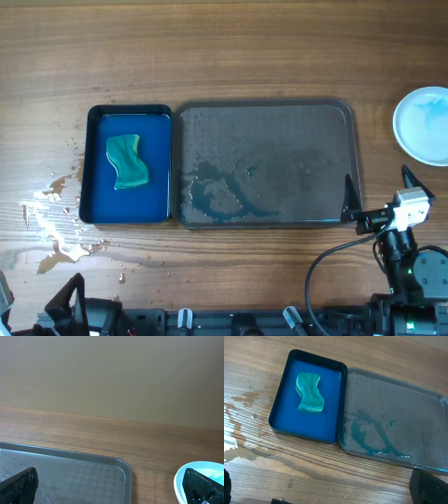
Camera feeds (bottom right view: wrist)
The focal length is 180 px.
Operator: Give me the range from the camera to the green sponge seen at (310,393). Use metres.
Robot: About 0.493 metres
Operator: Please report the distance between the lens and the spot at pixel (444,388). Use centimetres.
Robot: About 73.6 centimetres
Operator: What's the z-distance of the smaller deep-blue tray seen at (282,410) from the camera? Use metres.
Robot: About 0.474 metres
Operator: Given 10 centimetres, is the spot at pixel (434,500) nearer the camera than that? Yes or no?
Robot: Yes
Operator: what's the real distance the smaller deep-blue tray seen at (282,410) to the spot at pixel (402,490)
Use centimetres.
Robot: About 38.4 centimetres
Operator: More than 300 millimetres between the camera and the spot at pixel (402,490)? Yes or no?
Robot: Yes
